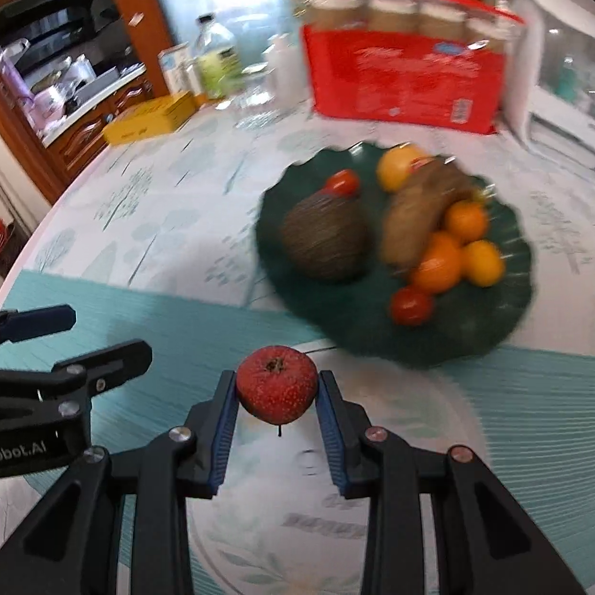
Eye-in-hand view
[request] What does the avocado near x=324, y=239 measure across?
(A) 62 mm (B) 30 mm (C) 7 mm (D) 14 mm
[reply] (A)
[request] In three-dimensional space, how far apart are the dark green leaf-shaped plate near x=510, y=308 and the avocado near x=324, y=239?
(A) 33 mm (B) 69 mm (C) 147 mm (D) 15 mm
[reply] (C)
[request] How far away does the brown oblong fruit near x=414, y=217 sit from the point where this was shot?
(A) 156 mm (B) 82 mm
[reply] (A)
[request] Compare the white round placemat near x=431, y=412 with the small red speckled fruit near x=277, y=385: which one is closer to the camera?
(A) the small red speckled fruit (B) the white round placemat
[reply] (A)
[request] How much distance separates the camera from the avocado near x=324, y=239?
(A) 276 mm (B) 175 mm
[reply] (B)
